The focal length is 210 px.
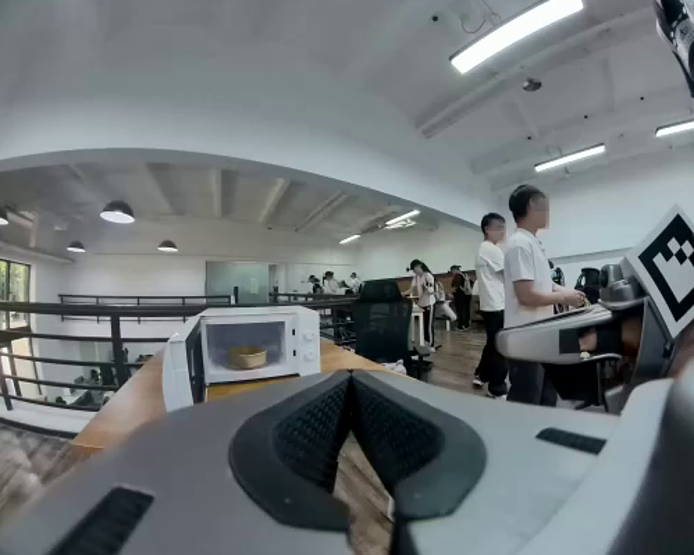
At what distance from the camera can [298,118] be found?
5.808 feet

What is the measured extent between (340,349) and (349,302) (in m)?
0.71

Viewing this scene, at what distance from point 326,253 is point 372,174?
413.2cm

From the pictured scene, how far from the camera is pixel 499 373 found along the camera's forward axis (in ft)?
5.87

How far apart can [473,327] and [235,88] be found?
6023mm

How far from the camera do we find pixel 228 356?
2.348 ft

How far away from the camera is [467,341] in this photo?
3.63m

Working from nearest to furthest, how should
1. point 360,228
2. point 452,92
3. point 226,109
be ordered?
point 226,109 < point 452,92 < point 360,228

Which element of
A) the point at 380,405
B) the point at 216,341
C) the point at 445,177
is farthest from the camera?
the point at 445,177

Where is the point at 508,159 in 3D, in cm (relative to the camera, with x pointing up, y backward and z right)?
(238.0, -323.5, 327.6)

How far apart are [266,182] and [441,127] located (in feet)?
12.71

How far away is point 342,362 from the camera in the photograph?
936 mm

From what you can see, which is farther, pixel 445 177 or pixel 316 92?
pixel 445 177

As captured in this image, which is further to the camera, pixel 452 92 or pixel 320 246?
pixel 320 246

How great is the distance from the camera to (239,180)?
13.992 feet

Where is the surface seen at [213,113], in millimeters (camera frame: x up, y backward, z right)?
(1399, -1328, -1160)

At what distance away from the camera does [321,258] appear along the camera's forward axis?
6.18 metres

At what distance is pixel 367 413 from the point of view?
9.1 cm

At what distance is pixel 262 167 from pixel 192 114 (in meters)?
0.79

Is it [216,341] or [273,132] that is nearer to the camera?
[216,341]

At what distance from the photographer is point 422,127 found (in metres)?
2.75

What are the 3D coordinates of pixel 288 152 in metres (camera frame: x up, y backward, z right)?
(1.134, -1.687, -0.536)

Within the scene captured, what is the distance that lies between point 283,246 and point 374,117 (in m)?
4.64
